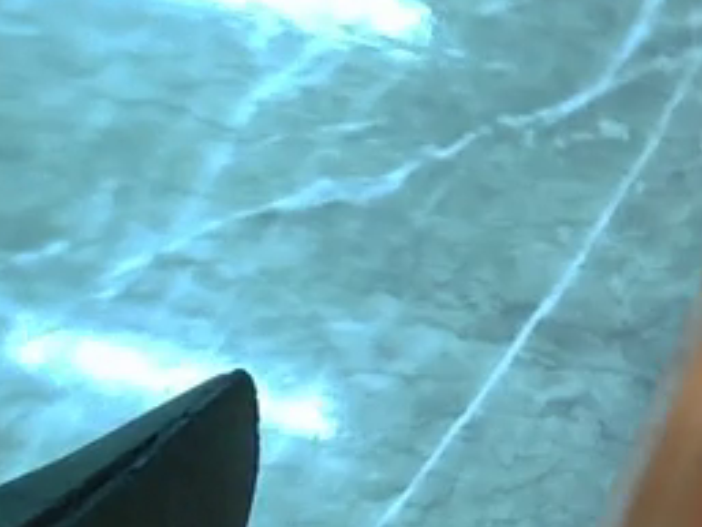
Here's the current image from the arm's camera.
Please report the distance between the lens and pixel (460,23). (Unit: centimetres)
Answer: ~31.3 cm
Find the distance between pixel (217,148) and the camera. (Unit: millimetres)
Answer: ~334 mm
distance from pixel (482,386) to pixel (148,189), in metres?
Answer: ~0.117 m
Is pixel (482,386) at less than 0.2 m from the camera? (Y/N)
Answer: N
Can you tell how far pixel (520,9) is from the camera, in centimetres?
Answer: ~30.9 cm
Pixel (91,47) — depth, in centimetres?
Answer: ~33.9 cm
